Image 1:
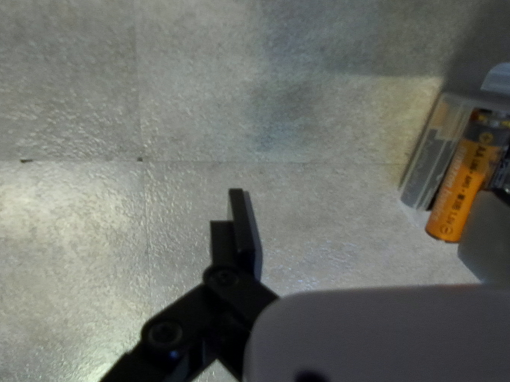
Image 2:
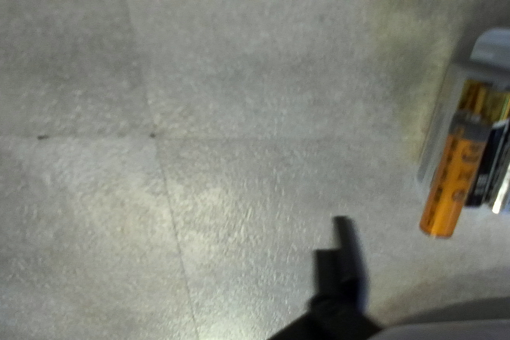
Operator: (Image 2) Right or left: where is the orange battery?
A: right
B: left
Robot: A
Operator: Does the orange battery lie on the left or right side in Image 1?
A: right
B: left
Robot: A
